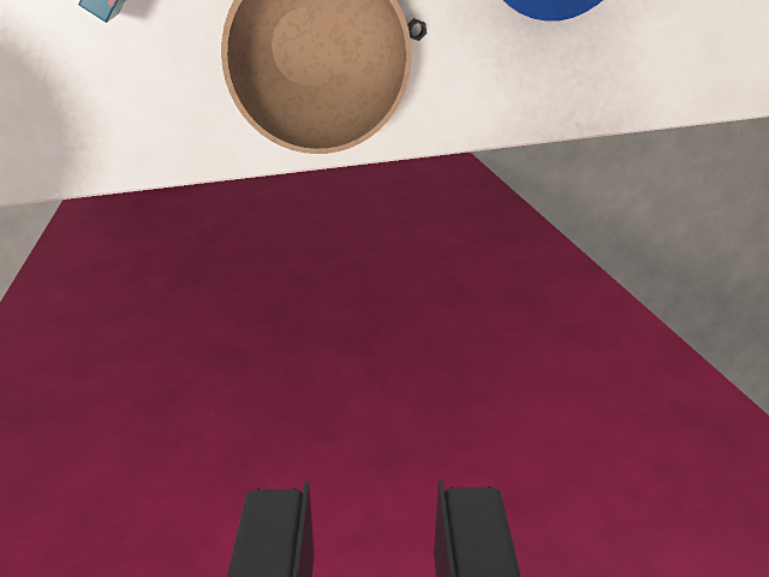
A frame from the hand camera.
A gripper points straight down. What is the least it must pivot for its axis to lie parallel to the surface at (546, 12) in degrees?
90 degrees
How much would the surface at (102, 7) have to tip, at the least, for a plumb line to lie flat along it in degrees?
89 degrees
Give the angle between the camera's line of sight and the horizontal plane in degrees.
58 degrees
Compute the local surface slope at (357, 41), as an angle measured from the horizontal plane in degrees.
38 degrees
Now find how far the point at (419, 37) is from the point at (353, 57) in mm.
37 millimetres
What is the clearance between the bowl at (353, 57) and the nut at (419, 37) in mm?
19 millimetres
